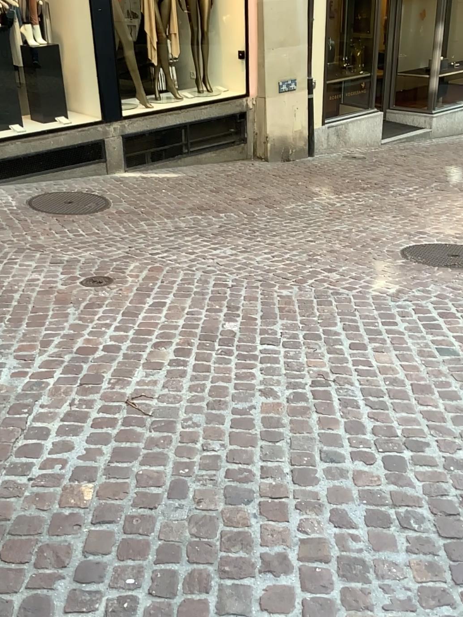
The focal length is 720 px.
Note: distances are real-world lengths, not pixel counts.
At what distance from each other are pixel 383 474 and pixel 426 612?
60 cm

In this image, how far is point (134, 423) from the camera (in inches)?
106

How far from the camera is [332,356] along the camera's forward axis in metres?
3.29

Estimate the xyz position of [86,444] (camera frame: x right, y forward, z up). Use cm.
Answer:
(-52, 255, -49)

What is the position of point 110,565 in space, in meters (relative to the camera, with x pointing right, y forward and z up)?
(-0.34, 2.01, -0.73)

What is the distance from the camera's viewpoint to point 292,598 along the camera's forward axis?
1.91 meters

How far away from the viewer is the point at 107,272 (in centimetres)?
438

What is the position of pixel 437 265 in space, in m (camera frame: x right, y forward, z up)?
(1.31, 4.59, 0.27)

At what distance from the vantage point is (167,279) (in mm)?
4275

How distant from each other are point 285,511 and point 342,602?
39 centimetres

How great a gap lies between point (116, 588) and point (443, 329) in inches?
89.4

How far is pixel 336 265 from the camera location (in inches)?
180

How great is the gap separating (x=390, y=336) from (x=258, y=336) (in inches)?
25.4

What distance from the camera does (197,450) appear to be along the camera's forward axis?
254cm

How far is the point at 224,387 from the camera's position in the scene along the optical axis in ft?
9.80

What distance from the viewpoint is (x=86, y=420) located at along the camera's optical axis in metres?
2.70
